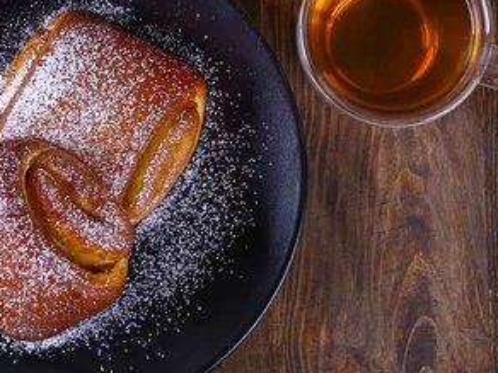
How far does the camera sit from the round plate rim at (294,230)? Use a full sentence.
The camera is separated from the round plate rim at (294,230) by 643 mm.
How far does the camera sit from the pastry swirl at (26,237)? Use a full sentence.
The camera is separated from the pastry swirl at (26,237) by 606 mm.
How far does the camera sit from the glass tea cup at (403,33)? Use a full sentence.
The camera is separated from the glass tea cup at (403,33) by 639 mm.
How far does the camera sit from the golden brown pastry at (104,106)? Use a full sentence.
The camera is separated from the golden brown pastry at (104,106) by 627 mm.
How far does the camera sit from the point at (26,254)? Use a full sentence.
The camera is separated from the point at (26,254) by 607 mm.
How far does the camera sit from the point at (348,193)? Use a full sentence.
The camera is separated from the point at (348,193) by 675 mm.
